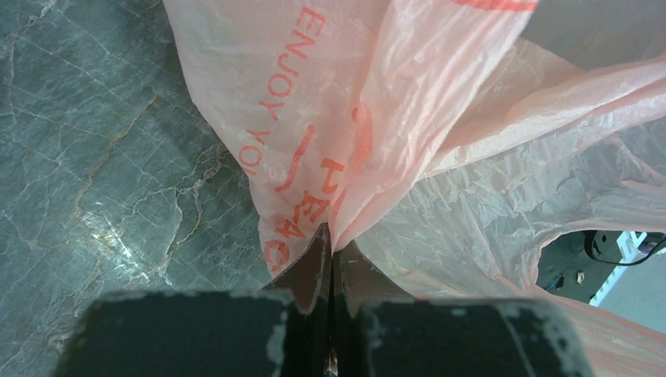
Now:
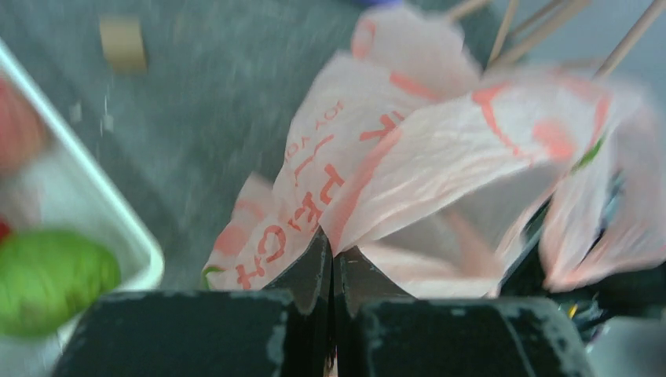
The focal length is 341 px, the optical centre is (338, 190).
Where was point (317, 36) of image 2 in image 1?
out of view
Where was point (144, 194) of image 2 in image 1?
out of view
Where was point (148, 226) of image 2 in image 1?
out of view
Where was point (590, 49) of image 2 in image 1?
out of view
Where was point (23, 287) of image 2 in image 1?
out of view
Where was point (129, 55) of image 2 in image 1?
out of view
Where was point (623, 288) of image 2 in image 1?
out of view
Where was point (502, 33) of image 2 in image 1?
out of view
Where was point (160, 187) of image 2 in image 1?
out of view
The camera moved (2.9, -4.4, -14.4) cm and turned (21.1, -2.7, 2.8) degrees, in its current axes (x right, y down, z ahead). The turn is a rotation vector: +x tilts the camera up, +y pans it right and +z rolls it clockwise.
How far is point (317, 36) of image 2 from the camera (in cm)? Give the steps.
In image 1: out of view, so can't triangulate
Estimated depth ≈ 41.1 cm
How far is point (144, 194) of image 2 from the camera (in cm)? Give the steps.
In image 1: out of view, so can't triangulate
Estimated depth ≈ 29.3 cm
